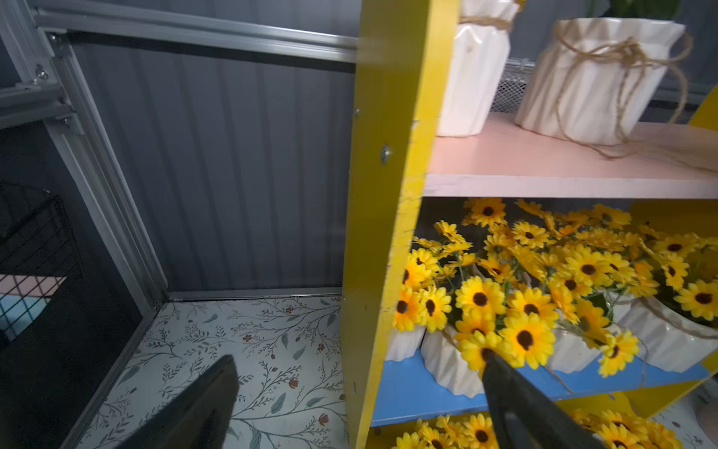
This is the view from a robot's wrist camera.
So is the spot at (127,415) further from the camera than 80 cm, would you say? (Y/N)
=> N
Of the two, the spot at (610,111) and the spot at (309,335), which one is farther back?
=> the spot at (309,335)
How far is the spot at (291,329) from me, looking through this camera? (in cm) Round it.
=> about 51 cm
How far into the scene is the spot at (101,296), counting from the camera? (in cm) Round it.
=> about 44 cm
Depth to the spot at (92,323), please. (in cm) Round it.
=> about 43 cm
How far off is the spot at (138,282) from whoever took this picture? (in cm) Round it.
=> about 51 cm
